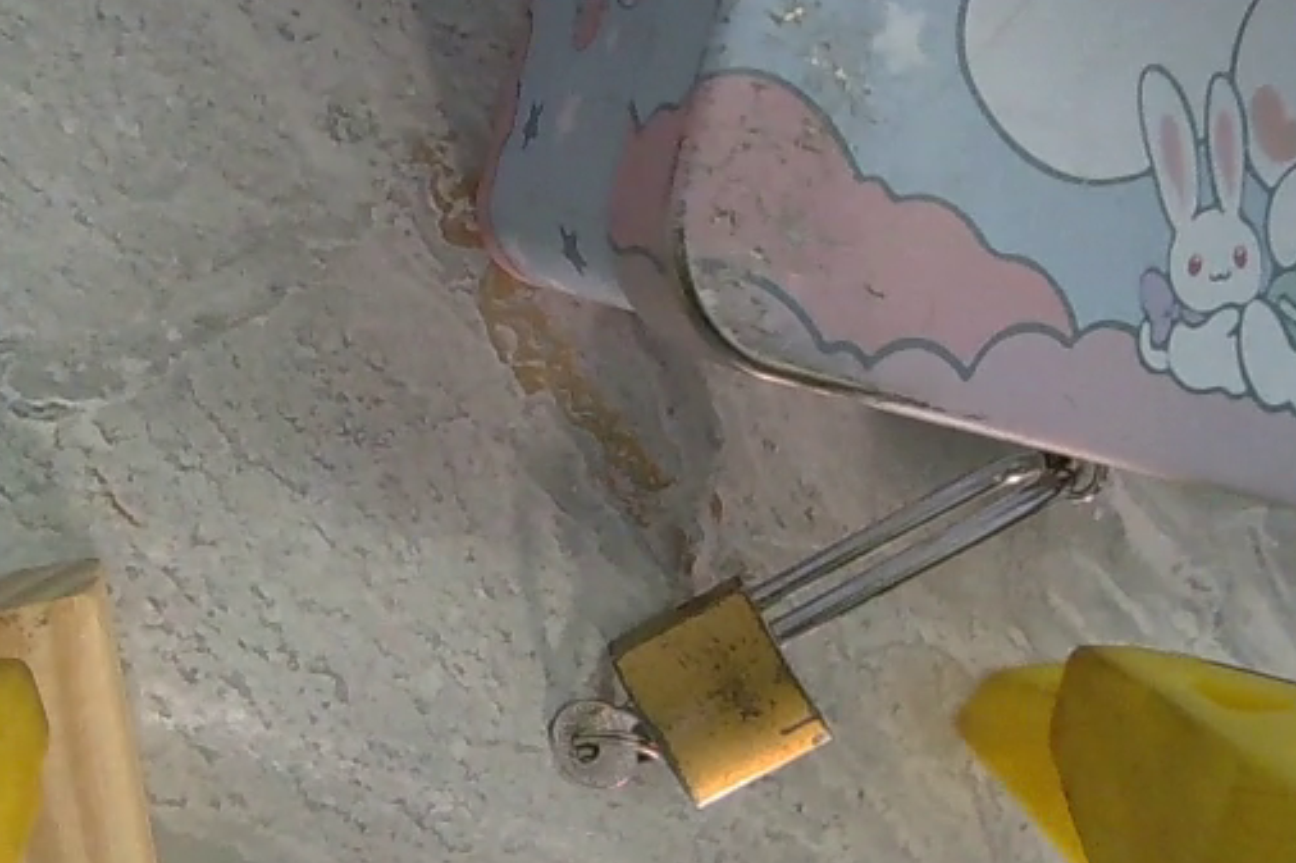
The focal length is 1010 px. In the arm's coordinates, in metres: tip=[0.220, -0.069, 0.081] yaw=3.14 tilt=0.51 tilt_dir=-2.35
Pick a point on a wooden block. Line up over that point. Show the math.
Wooden block: at (90, 761)
Going straight down, the gripper lands at: (373, 515)
Offset right in the image: about -0.041 m
Offset up in the image: about -0.027 m
Image right, in the arm's axes = (cos(yaw), sin(yaw)) = (cos(3.14), sin(3.14)) = (-1.000, 0.002)
Image up, in the arm's axes = (-sin(yaw), cos(yaw)) = (-0.002, -1.000)
Move = offset right * image right + offset up * image up = -0.041 * (-1.000, 0.002) + (-0.027) * (-0.002, -1.000) = (0.041, 0.027) m
New position = tip + move = (0.220, -0.069) + (0.041, 0.027) = (0.261, -0.042) m
Distance to move = sqrt(0.041^2 + 0.027^2) = 0.049 m
Lined up before the move (within 0.02 m)? 0.049 >= 0.02, so no
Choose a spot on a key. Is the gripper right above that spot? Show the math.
Key: at (608, 741)
Going straight down, the gripper lands at: (373, 515)
Offset right in the image: about 0.040 m
Offset up in the image: about -0.044 m
Image right, in the arm's axes = (cos(yaw), sin(yaw)) = (cos(3.14), sin(3.14)) = (-1.000, 0.002)
Image up, in the arm's axes = (-sin(yaw), cos(yaw)) = (-0.002, -1.000)
Move = offset right * image right + offset up * image up = 0.040 * (-1.000, 0.002) + (-0.044) * (-0.002, -1.000) = (-0.040, 0.044) m
New position = tip + move = (0.220, -0.069) + (-0.040, 0.044) = (0.180, -0.025) m
Distance to move = sqrt((-0.040)^2 + 0.044^2) = 0.059 m
Lined up (within 0.02 m)? 0.059 >= 0.02, so no
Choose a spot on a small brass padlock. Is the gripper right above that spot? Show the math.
Small brass padlock: at (723, 695)
Going straight down, the gripper lands at: (373, 515)
Offset right in the image: about 0.053 m
Offset up in the image: about -0.031 m
Image right, in the arm's axes = (cos(yaw), sin(yaw)) = (cos(3.14), sin(3.14)) = (-1.000, 0.002)
Image up, in the arm's axes = (-sin(yaw), cos(yaw)) = (-0.002, -1.000)
Move = offset right * image right + offset up * image up = 0.053 * (-1.000, 0.002) + (-0.031) * (-0.002, -1.000) = (-0.053, 0.031) m
New position = tip + move = (0.220, -0.069) + (-0.053, 0.031) = (0.167, -0.038) m
Distance to move = sqrt((-0.053)^2 + 0.031^2) = 0.061 m
Lined up (within 0.02 m)? 0.061 >= 0.02, so no
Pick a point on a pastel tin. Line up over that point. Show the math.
Pastel tin: at (977, 49)
Going straight down, the gripper lands at: (373, 515)
Offset right in the image: about 0.041 m
Offset up in the image: about 0.060 m
Image right, in the arm's axes = (cos(yaw), sin(yaw)) = (cos(3.14), sin(3.14)) = (-1.000, 0.002)
Image up, in the arm's axes = (-sin(yaw), cos(yaw)) = (-0.002, -1.000)
Move = offset right * image right + offset up * image up = 0.041 * (-1.000, 0.002) + 0.060 * (-0.002, -1.000) = (-0.041, -0.060) m
New position = tip + move = (0.220, -0.069) + (-0.041, -0.060) = (0.179, -0.129) m
Distance to move = sqrt((-0.041)^2 + (-0.060)^2) = 0.073 m
Lined up before the move (within 0.02 m)? 0.073 >= 0.02, so no
